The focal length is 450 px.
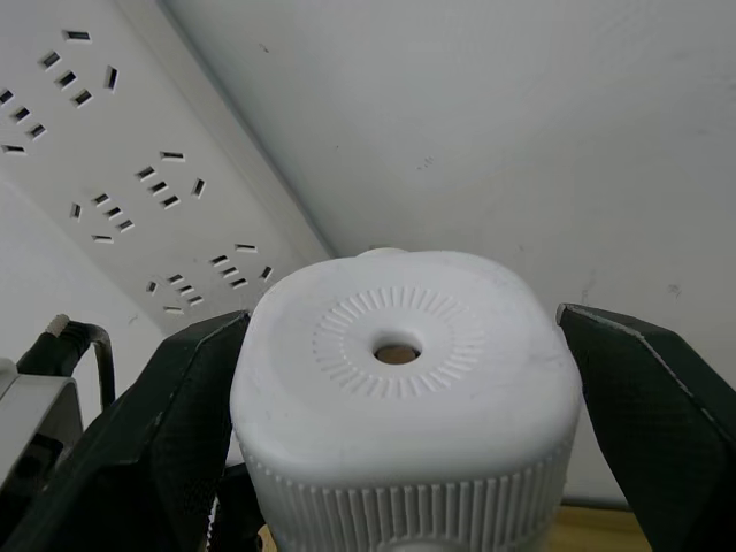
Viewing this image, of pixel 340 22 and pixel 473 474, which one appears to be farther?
pixel 340 22

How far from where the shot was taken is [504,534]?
0.065m

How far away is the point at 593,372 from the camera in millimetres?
87

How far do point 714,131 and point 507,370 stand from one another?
11.2 centimetres

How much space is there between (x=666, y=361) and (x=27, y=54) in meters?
0.166

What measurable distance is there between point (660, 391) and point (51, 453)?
0.115 meters

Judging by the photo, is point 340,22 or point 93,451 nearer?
point 93,451

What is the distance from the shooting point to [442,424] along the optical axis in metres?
0.063

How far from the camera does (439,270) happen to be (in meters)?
0.093

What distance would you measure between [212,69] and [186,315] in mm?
92

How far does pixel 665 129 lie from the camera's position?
0.129 m

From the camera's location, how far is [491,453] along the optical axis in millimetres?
60

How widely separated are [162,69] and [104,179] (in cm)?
4.4

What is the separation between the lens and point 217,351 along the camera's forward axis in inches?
3.22

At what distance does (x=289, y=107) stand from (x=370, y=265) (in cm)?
7.7

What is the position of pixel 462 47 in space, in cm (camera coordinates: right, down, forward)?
(2.7, -6.6, 12.7)

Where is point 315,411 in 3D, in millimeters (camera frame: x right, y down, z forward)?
(-7, 20, 65)

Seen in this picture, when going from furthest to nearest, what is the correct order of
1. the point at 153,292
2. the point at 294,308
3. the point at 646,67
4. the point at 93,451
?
the point at 153,292, the point at 646,67, the point at 294,308, the point at 93,451

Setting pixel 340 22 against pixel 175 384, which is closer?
pixel 175 384

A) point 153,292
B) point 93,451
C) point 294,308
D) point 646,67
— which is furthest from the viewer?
point 153,292

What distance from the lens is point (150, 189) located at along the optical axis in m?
0.145

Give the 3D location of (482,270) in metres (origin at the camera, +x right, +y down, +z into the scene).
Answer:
(0.024, -0.001, 0.092)

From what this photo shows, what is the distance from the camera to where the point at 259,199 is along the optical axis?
147 millimetres
